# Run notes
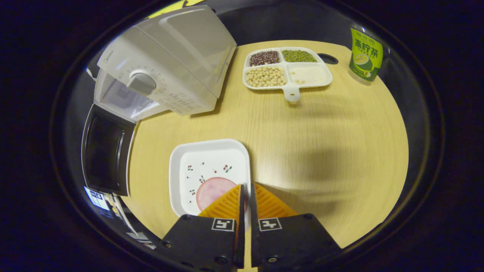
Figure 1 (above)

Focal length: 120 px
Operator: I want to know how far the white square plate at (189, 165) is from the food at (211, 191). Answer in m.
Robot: 0.064 meters
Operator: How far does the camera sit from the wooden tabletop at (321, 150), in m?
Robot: 0.127 meters
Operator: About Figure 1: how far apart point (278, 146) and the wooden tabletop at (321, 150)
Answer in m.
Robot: 0.056 meters
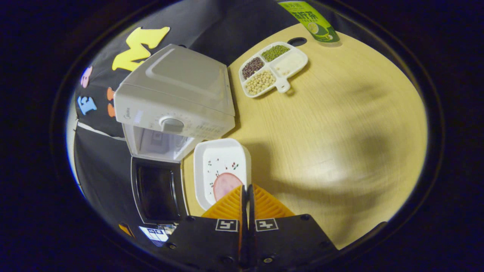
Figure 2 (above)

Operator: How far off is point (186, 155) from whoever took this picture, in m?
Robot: 0.470 meters
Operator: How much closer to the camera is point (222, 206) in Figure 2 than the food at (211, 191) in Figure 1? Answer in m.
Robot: 0.061 meters
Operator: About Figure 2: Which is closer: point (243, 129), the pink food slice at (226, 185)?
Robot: the pink food slice at (226, 185)
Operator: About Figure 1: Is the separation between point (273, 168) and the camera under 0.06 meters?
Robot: no
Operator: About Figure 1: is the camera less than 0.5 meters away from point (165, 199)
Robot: yes
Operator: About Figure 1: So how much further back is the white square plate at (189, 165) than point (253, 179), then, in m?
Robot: 0.036 meters
